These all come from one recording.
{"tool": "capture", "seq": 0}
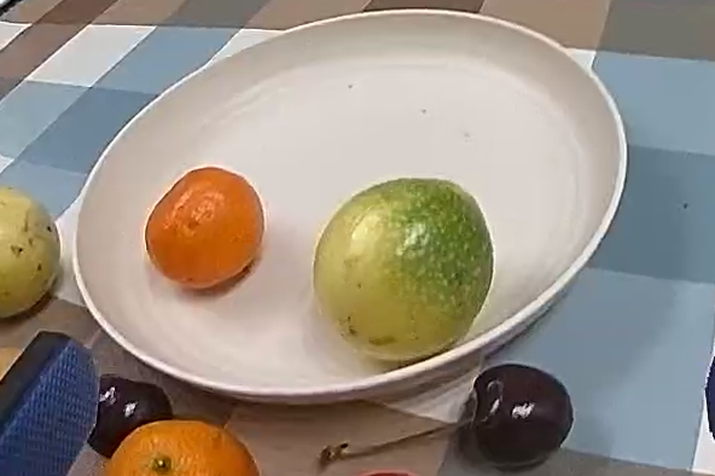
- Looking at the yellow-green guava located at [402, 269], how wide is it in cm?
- A grasp on the yellow-green guava located at [402, 269] requires a jaw opening of about 5.1 centimetres.
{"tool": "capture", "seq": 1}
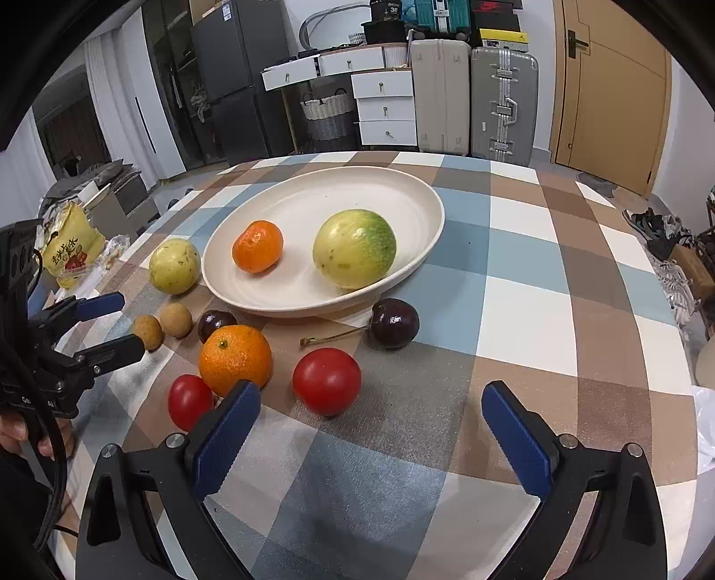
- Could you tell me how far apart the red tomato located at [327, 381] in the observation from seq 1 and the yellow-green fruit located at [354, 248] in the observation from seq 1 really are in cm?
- The Euclidean distance from the red tomato located at [327, 381] in the observation from seq 1 to the yellow-green fruit located at [354, 248] in the observation from seq 1 measures 7.2 centimetres.
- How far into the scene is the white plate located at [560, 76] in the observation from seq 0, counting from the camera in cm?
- In camera coordinates, the white plate located at [560, 76] in the observation from seq 0 has a depth of 28.3 centimetres.
